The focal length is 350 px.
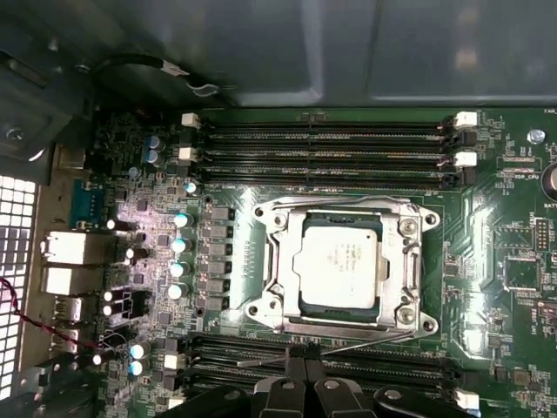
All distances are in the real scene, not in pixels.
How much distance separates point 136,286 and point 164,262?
0.023 m

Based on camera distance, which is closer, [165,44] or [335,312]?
[165,44]

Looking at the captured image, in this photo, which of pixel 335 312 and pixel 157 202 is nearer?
pixel 335 312

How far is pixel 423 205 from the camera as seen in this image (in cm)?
18.7

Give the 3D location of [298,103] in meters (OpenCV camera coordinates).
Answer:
(0.012, -0.065, 0.202)

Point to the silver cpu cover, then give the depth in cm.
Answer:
(393, 228), 18.1 cm

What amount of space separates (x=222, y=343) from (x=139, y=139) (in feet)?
0.444

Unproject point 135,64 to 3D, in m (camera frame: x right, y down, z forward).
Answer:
(-0.069, -0.072, 0.166)

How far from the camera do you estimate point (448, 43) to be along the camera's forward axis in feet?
0.450

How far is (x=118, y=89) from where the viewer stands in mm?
180

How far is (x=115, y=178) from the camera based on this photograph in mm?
219

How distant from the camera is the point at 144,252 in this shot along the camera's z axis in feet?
0.683

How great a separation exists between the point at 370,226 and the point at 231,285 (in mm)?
85

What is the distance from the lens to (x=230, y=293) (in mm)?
199

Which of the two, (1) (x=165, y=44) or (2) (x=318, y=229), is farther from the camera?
(2) (x=318, y=229)

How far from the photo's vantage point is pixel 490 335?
17.5 centimetres

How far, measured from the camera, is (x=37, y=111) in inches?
6.13

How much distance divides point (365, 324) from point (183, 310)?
4.09 inches
